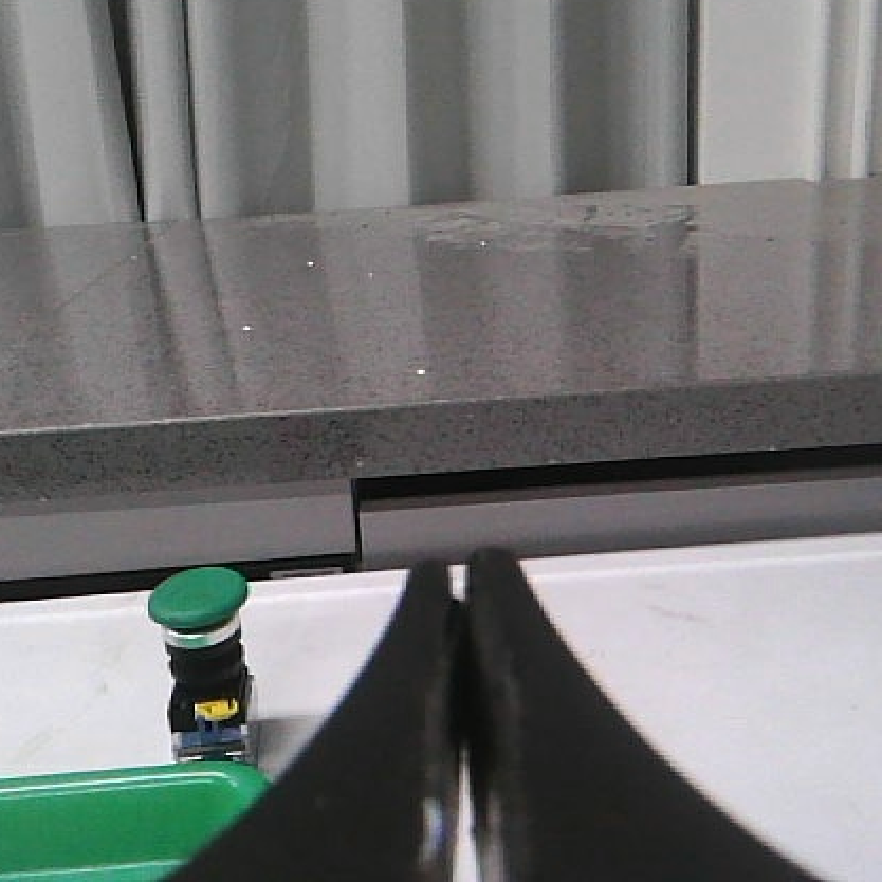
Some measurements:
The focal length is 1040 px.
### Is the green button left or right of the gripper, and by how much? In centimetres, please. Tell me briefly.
10.1cm left, approximately.

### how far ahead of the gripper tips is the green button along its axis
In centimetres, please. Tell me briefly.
It's 24.2cm.

